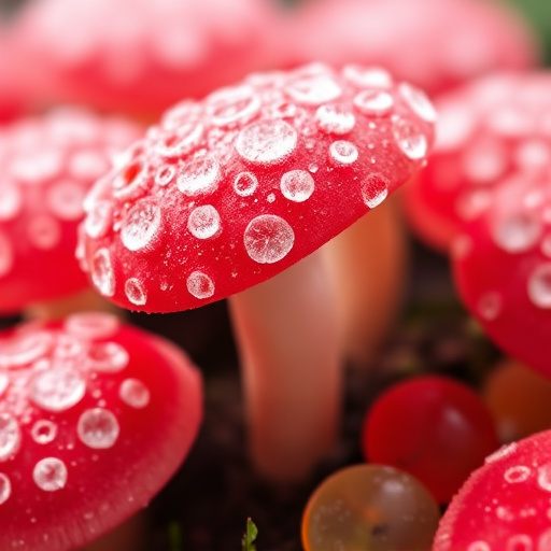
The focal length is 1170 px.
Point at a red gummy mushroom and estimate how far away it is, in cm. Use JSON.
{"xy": [259, 226], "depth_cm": 7.9}
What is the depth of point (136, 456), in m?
0.086
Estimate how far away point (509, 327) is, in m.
0.090
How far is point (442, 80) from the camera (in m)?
0.138
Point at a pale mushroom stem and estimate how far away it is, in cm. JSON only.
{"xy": [290, 368], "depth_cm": 10.1}
